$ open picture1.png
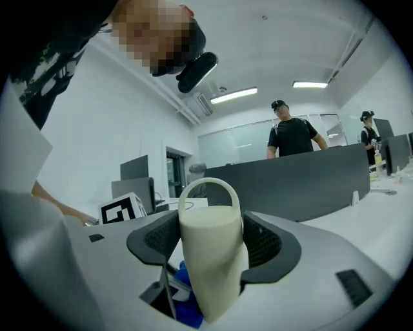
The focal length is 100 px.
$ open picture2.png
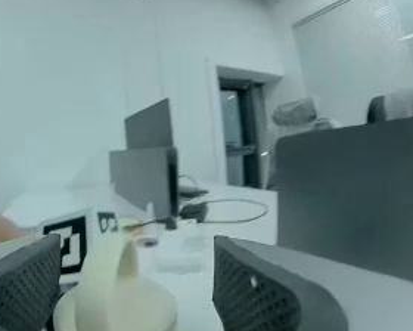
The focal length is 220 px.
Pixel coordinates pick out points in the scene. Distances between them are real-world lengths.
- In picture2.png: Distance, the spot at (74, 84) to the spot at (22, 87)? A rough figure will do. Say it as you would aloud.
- Thirty-eight centimetres
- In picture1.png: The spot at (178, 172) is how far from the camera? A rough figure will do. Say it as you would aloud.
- Two hundred seventy-three centimetres
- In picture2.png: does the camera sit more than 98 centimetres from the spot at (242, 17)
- Yes
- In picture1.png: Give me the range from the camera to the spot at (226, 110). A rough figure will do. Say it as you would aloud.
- Two hundred eighty-four centimetres
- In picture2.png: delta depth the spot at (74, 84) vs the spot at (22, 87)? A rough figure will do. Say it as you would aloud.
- Twenty-three centimetres
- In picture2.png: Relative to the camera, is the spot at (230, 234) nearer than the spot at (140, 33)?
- Yes
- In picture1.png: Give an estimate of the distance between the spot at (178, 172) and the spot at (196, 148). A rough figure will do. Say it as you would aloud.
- Ninety-five centimetres
